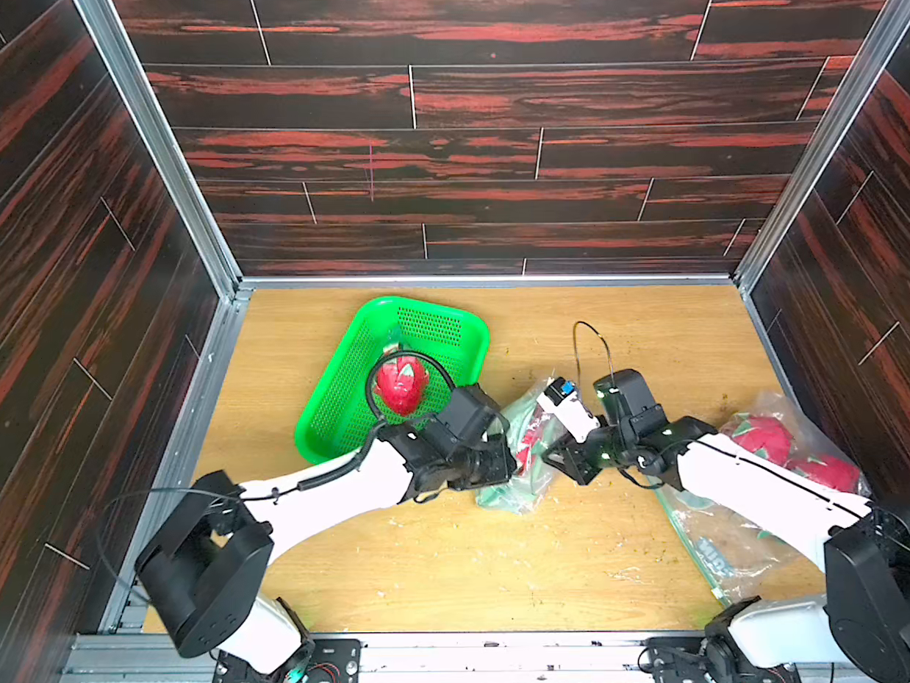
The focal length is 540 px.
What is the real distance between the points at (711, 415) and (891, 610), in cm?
61.2
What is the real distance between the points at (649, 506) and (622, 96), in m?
0.69
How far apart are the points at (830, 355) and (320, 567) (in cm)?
95.8
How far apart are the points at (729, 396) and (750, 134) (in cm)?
48.9
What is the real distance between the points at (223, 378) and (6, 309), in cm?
43.7
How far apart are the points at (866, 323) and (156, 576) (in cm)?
104.7
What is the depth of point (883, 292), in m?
0.85
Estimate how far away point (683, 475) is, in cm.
60.8
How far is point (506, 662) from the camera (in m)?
0.77
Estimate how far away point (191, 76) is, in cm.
89.5
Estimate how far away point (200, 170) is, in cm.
103.9
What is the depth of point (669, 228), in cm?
115.7
